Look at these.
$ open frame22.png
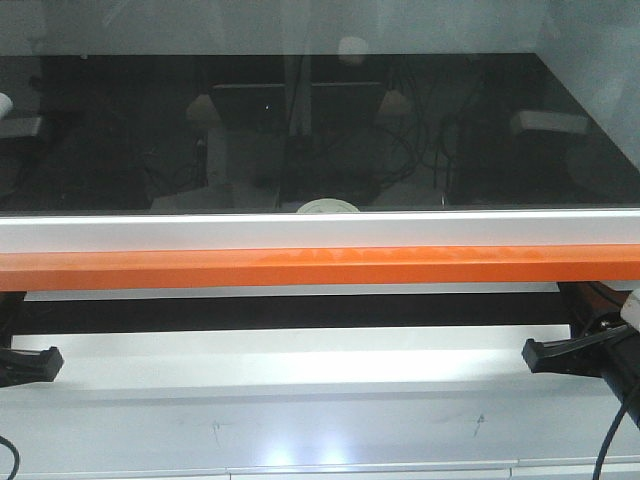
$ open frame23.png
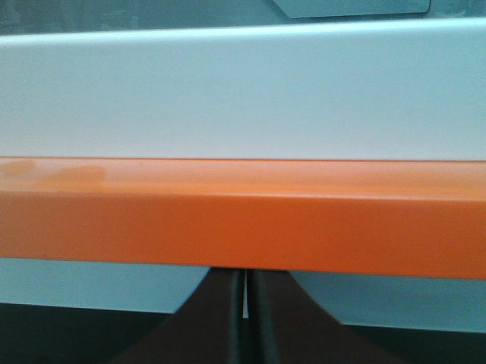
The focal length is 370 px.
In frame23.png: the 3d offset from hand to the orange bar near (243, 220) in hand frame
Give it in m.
right: 0.000m, up: 0.029m, back: 0.024m
